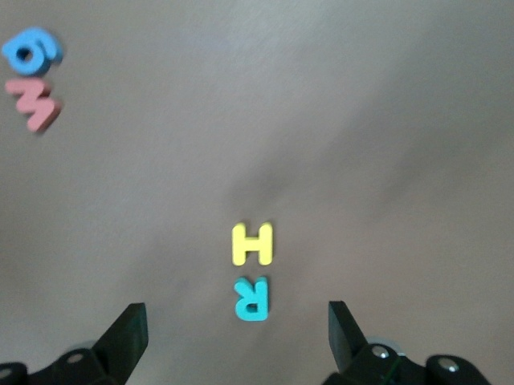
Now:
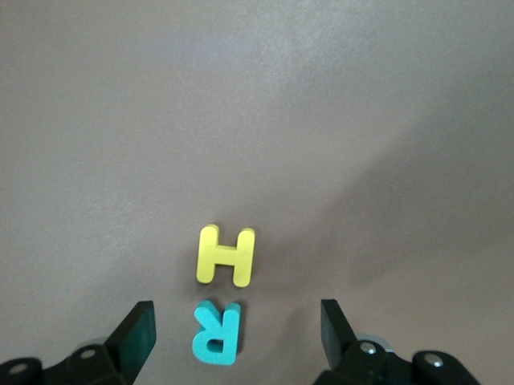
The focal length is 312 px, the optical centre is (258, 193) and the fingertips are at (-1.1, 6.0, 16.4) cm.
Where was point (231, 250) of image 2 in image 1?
[255, 240]
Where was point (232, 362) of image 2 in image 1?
[265, 318]
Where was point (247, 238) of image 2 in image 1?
[266, 231]
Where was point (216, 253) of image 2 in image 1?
[245, 243]
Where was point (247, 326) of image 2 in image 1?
[274, 291]
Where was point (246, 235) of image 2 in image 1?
[266, 228]
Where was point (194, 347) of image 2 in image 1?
[237, 311]
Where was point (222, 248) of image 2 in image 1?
[249, 239]
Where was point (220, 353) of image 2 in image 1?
[256, 312]
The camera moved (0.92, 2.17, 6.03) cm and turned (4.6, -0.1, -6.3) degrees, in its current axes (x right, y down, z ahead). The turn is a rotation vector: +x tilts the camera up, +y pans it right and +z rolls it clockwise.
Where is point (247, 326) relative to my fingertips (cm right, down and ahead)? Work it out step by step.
Same point in image 1: (274, 291)
Lens distortion: small
Corrected for the turn = (274, 291) rotated by (-4.6, 0.1, 6.3) degrees = (262, 320)
Parallax in x = 262 - 247 = 15 px
Pixels from centre = 262 - 258 = 4 px
Depth = (focal length * move right - pixels from centre * move ahead) / parallax = (312 * 0.92 - 4 * 6.03) / 15 = (287.04 - 24.12) / 15 = 262.92 / 15 = 17.5 cm
Right of the camera = (x - centre x) * depth / focal length = (247 - 258) * 17.5 / 312 = -0.6 cm
Down from the camera = (y - centre y) * depth / focal length = (326 - 193) * 17.5 / 312 = 7.5 cm
From the fingertips = (right, down, depth) - fingertips = (-0.6, 7.5, 17.5) - (-1.1, 6.0, 16.4) = (0.5, 1.5, 1.1) cm
Would closing now pinch that exact spot? maybe
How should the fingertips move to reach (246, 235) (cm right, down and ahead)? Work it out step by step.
Same point in image 1: (266, 228)
Lens distortion: small
Corrected for the turn = (266, 228) rotated by (-4.6, 0.1, 6.3) degrees = (261, 254)
Parallax in y = 254 - 235 = 19 px
Pixels from centre = 254 - 193 = 61 px
Depth = (focal length * move down - pixels from centre * move ahead) / parallax = (312 * 2.17 - 61 * 6.03) / 19 = (677.04 - 367.83) / 19 = 309.21 / 19 = 16.3 cm
Right of the camera = (x - centre x) * depth / focal length = (246 - 258) * 16.3 / 312 = -0.6 cm
Down from the camera = (y - centre y) * depth / focal length = (235 - 193) * 16.3 / 312 = 2.2 cm
From the fingertips = (right, down, depth) - fingertips = (-0.6, 2.2, 16.3) - (-1.1, 6.0, 16.4) = (0.5, -3.8, -0.1) cm
Would closing now pinch that exact spot? no
